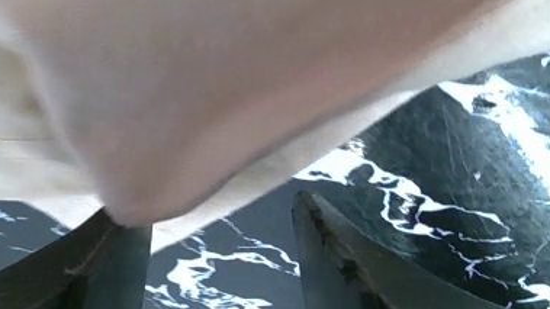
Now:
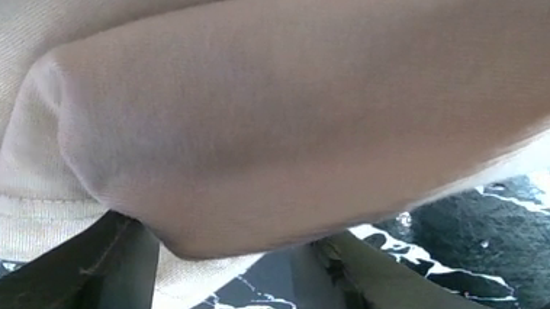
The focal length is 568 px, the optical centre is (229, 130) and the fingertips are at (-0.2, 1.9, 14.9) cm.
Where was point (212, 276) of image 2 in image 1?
[196, 219]
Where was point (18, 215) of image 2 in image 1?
out of view
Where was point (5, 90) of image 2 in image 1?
out of view
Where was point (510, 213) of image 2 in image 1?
[502, 137]
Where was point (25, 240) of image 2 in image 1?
[3, 178]
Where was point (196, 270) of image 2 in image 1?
[180, 219]
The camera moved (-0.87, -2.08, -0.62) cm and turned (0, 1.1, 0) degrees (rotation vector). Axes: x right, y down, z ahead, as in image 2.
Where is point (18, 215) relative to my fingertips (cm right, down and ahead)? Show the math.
Same point in image 1: out of view, so can't triangulate
Estimated depth ≈ 14.6 cm
Right of the camera = (x − centre x) × depth / focal length = (18 − 229) × 14.6 / 568 = -5.4 cm
Down from the camera = (y − centre y) × depth / focal length = (215 − 130) × 14.6 / 568 = 2.2 cm
From the fingertips = (right, down, depth) − fingertips = (-5.4, 2.2, 14.6) − (-0.2, 1.9, 14.9) = (-5.2, 0.3, -0.3) cm
Between the fingers? no
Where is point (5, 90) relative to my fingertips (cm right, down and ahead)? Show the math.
Same point in image 1: out of view, so can't triangulate
Estimated depth ≈ 13.4 cm
Right of the camera = (x − centre x) × depth / focal length = (5 − 229) × 13.4 / 568 = -5.3 cm
Down from the camera = (y − centre y) × depth / focal length = (90 − 130) × 13.4 / 568 = -0.9 cm
From the fingertips = (right, down, depth) − fingertips = (-5.3, -0.9, 13.4) − (-0.2, 1.9, 14.9) = (-5.1, -2.8, -1.5) cm
Between the fingers? no
